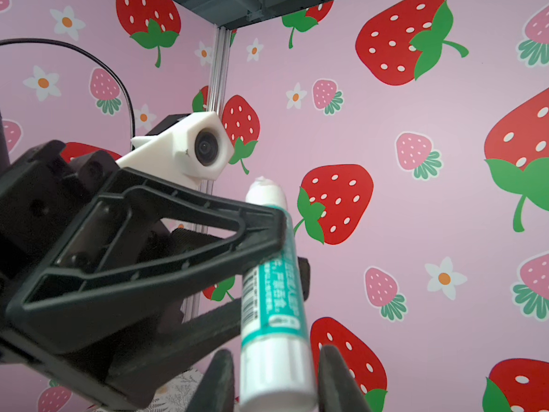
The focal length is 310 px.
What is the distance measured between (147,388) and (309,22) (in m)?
0.785

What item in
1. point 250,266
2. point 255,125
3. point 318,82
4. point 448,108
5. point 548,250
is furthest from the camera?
point 255,125

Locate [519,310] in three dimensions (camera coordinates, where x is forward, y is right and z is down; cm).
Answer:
(45.1, 34.8, 13.7)

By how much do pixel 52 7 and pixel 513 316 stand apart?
95.6 centimetres

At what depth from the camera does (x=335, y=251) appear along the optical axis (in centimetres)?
65.2

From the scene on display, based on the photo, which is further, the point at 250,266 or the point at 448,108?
the point at 448,108

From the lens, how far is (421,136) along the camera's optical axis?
1.813 ft

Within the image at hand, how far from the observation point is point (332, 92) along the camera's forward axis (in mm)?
680

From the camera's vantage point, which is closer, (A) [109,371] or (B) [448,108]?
(A) [109,371]

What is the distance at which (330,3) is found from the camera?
696mm

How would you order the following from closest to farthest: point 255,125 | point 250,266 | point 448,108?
1. point 250,266
2. point 448,108
3. point 255,125

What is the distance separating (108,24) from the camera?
2.242 ft

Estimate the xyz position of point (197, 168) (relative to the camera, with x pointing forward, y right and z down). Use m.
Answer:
(0.163, -0.040, -0.019)

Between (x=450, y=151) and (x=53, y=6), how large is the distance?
799 mm

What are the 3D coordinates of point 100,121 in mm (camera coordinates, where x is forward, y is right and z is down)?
(701, -398, -180)

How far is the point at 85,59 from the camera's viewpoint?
66.4 centimetres

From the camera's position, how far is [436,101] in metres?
0.538

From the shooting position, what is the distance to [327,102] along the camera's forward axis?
2.248 feet

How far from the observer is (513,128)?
1.522ft

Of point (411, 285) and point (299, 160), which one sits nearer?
point (411, 285)

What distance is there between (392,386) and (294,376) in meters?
0.583

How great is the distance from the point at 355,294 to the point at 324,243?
114mm

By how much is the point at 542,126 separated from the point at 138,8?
83.7cm
